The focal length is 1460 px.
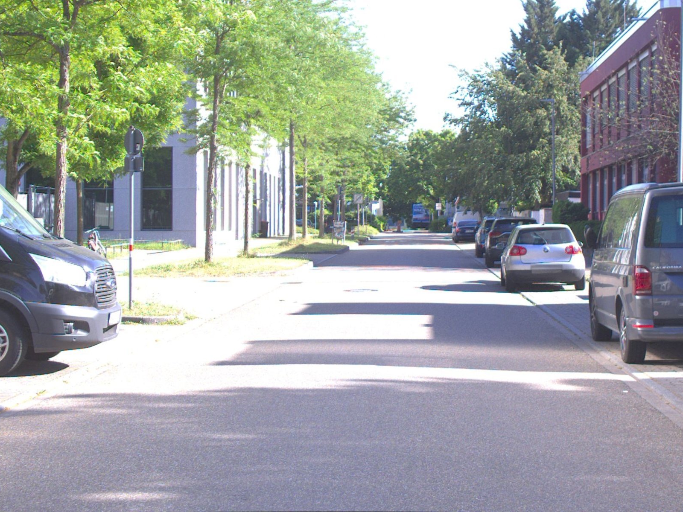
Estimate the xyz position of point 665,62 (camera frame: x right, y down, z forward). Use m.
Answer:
(11.50, -6.83, 52.06)

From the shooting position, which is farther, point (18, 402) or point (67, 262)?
point (67, 262)

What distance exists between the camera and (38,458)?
9369 millimetres

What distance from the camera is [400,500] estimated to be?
795 centimetres

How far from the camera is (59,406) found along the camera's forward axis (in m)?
12.0

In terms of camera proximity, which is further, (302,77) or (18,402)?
(302,77)

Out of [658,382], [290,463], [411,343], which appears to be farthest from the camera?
[411,343]

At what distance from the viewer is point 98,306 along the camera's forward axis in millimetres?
14409

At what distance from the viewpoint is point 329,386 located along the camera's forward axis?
13215mm

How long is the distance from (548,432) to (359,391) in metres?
2.64

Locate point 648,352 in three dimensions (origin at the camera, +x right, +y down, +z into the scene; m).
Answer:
(3.33, 1.04, 15.93)

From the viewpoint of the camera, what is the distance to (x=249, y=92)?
4749cm

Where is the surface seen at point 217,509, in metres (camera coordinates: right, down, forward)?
(-0.65, 1.33, 7.72)

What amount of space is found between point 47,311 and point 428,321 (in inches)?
327

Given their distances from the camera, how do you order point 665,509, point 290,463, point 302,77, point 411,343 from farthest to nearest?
1. point 302,77
2. point 411,343
3. point 290,463
4. point 665,509

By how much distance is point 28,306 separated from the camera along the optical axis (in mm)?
14472

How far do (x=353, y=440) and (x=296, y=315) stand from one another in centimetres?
1256

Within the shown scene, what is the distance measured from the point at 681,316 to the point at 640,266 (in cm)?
82

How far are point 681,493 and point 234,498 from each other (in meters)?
2.57

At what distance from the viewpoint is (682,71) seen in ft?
159

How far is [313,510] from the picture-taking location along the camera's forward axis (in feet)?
25.3

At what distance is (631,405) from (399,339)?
588 centimetres

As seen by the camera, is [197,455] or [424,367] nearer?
[197,455]
